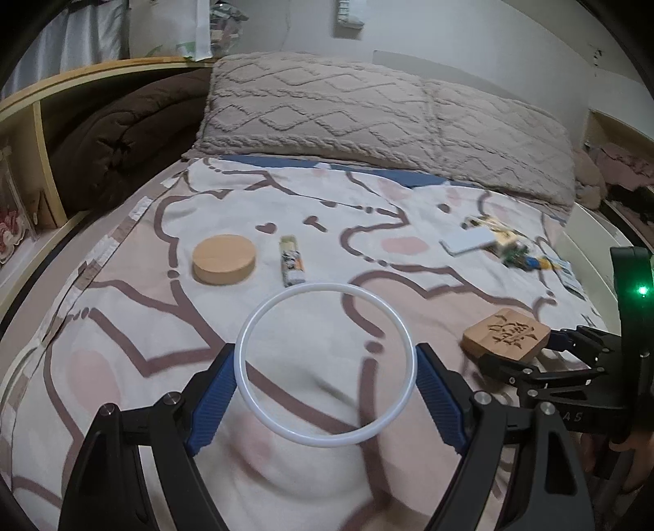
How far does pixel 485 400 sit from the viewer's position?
64 millimetres

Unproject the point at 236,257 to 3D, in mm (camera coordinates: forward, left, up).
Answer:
(238, 87, 23)

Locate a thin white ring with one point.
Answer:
(261, 412)

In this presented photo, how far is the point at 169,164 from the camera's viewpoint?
1.558ft

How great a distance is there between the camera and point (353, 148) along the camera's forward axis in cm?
55.0

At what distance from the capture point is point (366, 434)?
0.289ft

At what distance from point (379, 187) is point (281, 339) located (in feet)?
1.098

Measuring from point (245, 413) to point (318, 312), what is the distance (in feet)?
0.342

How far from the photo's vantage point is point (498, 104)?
536 mm

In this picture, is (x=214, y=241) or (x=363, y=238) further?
(x=363, y=238)

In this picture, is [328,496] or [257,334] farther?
[257,334]

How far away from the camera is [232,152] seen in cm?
53.1

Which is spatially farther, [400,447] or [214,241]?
[214,241]

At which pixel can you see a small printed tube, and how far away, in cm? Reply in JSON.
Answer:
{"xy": [292, 265], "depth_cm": 25.3}

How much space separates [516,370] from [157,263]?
0.336 meters

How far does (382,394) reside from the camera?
0.158 m

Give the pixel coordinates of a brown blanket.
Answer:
[122, 134]

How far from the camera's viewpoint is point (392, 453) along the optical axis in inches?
4.95

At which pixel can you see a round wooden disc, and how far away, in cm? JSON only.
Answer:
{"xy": [224, 258], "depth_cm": 23.3}

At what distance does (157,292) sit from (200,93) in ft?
1.998

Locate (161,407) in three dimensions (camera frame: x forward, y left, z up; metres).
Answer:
(0.061, 0.053, -0.041)
